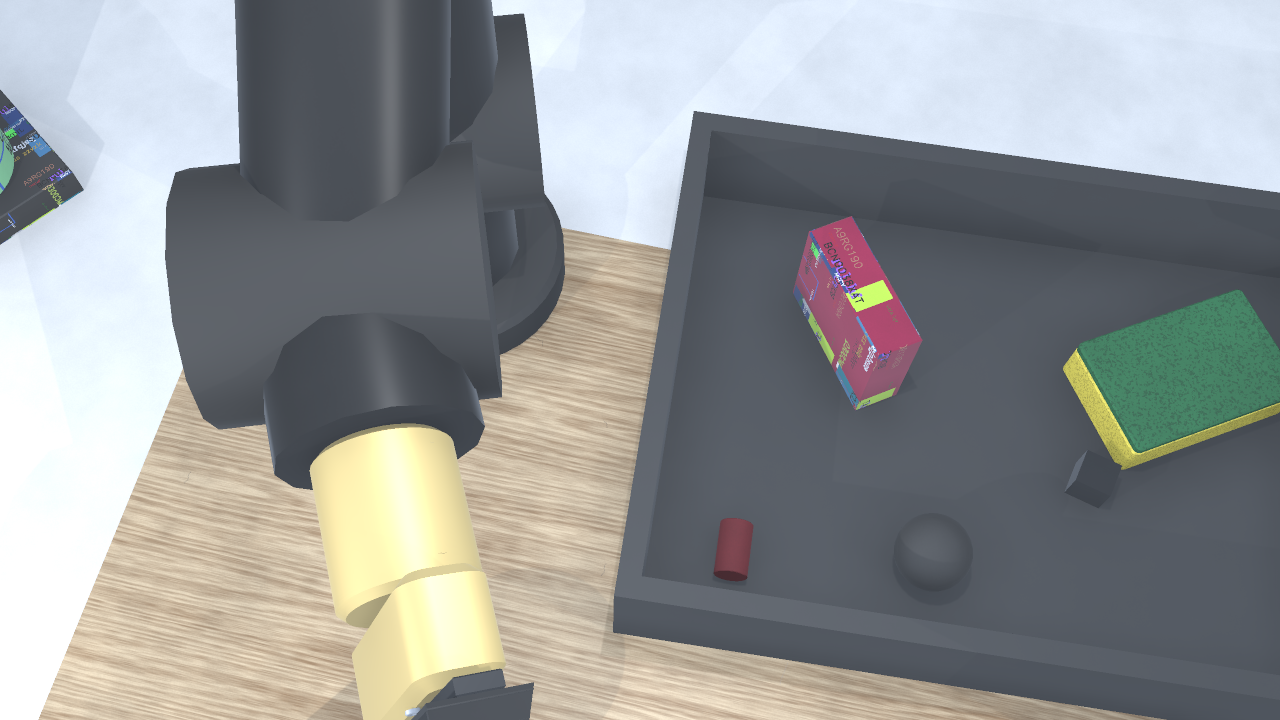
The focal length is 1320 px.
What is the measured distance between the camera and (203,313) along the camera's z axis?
1.491 ft

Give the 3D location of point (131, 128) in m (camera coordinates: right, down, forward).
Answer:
(-0.333, -0.152, 0.866)

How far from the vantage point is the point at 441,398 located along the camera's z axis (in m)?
0.46

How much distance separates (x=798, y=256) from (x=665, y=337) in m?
0.15

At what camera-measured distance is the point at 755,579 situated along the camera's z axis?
2.435 ft

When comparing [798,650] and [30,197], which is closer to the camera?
[798,650]

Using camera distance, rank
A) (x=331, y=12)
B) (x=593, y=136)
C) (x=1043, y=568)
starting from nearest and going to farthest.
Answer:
1. (x=331, y=12)
2. (x=1043, y=568)
3. (x=593, y=136)

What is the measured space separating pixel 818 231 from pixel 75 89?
19.84 inches

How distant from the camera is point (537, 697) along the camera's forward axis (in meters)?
0.71

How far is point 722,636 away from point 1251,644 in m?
0.30

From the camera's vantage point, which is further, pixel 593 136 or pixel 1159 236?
pixel 593 136

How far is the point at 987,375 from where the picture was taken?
80.0 centimetres

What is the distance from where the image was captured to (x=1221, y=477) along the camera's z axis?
2.544 feet

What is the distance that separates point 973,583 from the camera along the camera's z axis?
0.74m

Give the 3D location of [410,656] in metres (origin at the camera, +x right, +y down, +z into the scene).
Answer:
(-0.071, 0.092, 0.409)

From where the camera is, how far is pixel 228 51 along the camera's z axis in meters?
0.90

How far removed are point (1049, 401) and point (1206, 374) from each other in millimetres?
88
